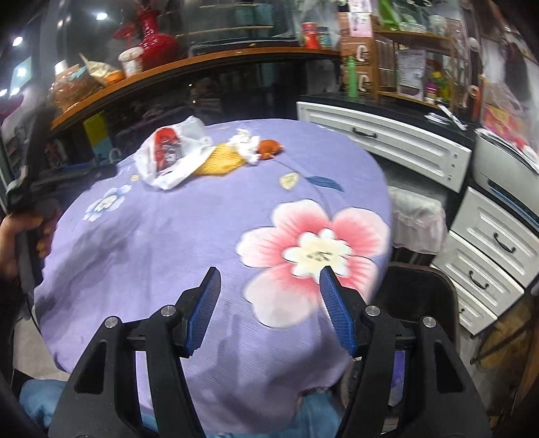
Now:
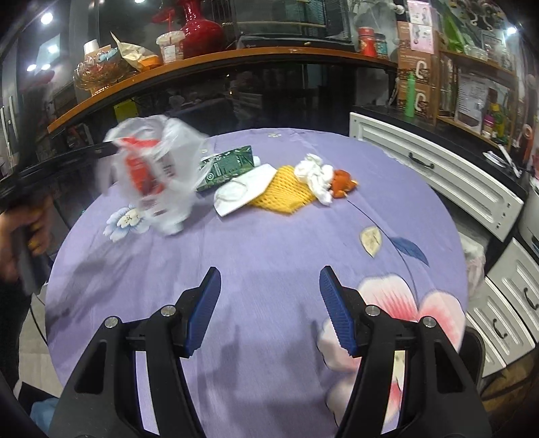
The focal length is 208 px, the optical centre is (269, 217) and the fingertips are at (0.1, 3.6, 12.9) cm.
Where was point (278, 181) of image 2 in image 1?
[216, 153]
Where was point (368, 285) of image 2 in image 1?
[282, 208]
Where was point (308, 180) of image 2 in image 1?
[236, 147]
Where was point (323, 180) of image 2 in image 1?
[250, 146]
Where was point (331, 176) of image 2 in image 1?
[258, 143]
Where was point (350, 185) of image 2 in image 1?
[276, 149]
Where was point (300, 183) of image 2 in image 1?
[233, 152]
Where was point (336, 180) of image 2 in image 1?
[261, 145]
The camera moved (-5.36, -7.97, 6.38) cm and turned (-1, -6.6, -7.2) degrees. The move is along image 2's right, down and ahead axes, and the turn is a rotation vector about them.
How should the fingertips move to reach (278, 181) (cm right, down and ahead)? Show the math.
In image 1: (216, 153)
Lens distortion: too large to triangulate
Depth by eye: about 31.4 cm
Right of the camera: about 1.3 cm
Down from the camera: about -5.6 cm
From the fingertips = (right, down, depth) - fingertips = (1.3, -5.6, 31.4) - (0.1, 3.6, 12.9) = (1.2, -9.2, 18.5) cm
Is that point where the fingertips would close? no
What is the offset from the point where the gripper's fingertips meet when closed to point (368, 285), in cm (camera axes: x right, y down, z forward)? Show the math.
In image 1: (282, 208)
Lens distortion: too large to triangulate
Depth by eye: about 18.2 cm
Right of the camera: about 9.9 cm
Down from the camera: about 6.8 cm
From the fingertips = (right, down, depth) - fingertips = (9.9, 6.8, 18.2) - (0.1, 3.6, 12.9) = (9.8, 3.2, 5.3) cm
Is that point where the fingertips would close? no
